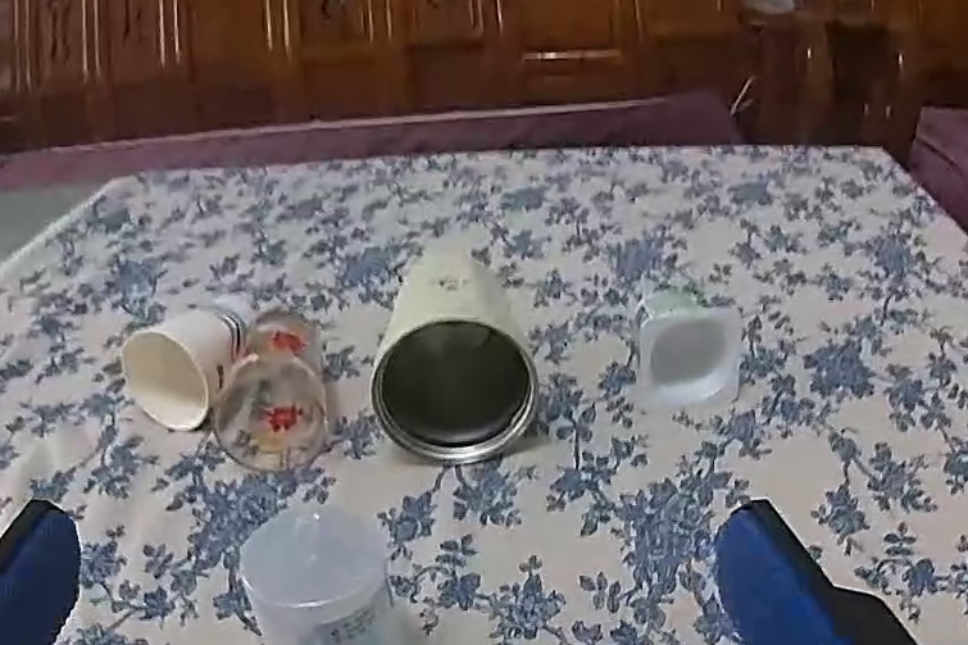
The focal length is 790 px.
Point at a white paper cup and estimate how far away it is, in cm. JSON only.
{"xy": [178, 360], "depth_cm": 48.7}
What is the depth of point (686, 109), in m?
1.32
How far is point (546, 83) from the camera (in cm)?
146.1
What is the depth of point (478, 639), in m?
0.33
